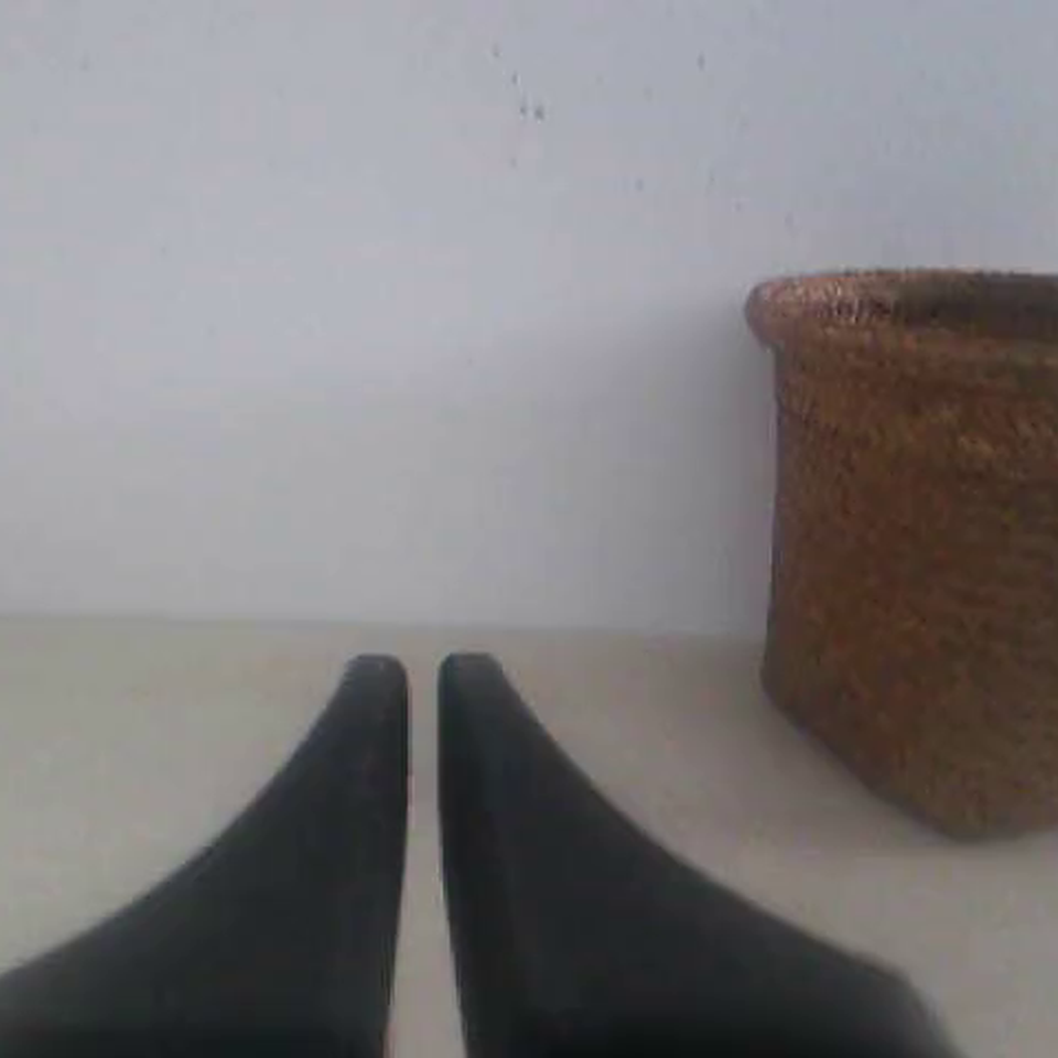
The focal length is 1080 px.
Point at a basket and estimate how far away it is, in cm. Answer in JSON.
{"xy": [953, 644], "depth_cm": 49.0}
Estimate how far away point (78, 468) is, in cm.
67.9
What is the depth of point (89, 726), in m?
0.58
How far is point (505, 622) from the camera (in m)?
0.71
